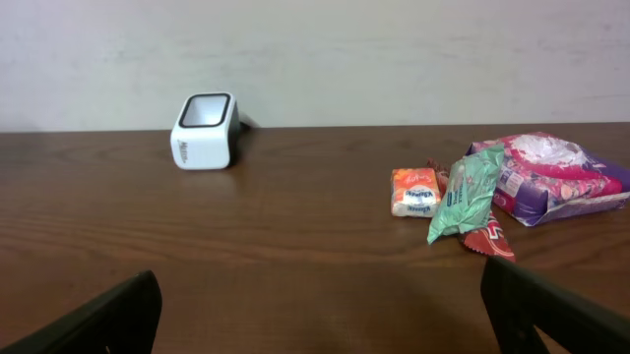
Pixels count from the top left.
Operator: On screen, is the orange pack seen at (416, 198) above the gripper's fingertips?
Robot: yes
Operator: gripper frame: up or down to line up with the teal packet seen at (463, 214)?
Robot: down
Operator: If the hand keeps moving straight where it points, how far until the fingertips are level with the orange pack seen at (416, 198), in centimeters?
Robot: 24.9
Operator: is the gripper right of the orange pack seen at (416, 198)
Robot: no
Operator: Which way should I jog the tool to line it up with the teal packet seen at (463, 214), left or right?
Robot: right
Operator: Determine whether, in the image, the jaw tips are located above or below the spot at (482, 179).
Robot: below
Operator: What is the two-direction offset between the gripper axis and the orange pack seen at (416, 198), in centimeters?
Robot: right by 11.8 / down by 10.3
